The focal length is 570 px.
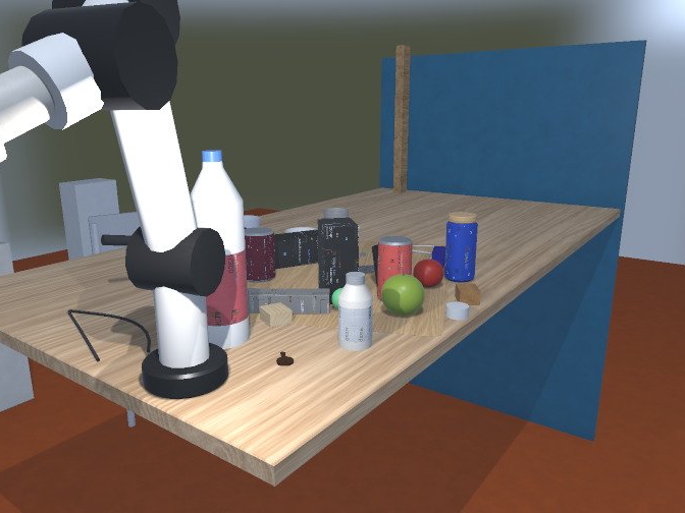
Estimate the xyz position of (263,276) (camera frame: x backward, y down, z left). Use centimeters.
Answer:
(-123.3, 4.4, 17.3)

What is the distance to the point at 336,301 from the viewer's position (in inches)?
41.32

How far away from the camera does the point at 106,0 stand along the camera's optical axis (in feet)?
1.74

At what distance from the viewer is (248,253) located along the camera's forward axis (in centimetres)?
122.1

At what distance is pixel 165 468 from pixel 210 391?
1.56m

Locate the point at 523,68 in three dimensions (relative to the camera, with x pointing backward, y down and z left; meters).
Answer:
(-2.160, -0.706, -0.678)

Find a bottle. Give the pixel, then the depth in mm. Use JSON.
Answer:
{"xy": [355, 314], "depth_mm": 879}

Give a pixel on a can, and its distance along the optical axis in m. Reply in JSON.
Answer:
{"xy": [260, 253], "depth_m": 1.218}

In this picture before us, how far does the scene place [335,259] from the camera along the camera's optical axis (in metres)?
1.08

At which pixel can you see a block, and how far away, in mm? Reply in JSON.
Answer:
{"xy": [275, 315], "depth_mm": 987}

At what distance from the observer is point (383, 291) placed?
1.03 metres

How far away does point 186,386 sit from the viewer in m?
0.74

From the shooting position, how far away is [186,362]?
0.76 m

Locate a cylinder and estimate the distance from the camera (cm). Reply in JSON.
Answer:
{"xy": [457, 310], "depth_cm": 102.2}

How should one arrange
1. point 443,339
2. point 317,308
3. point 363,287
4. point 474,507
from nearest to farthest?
point 363,287 → point 443,339 → point 317,308 → point 474,507

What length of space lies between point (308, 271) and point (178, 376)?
0.61 m

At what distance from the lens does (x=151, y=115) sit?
0.63 meters

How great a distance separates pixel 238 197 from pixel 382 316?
35.5 centimetres

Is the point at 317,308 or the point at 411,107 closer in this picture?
the point at 317,308

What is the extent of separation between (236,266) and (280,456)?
342 millimetres
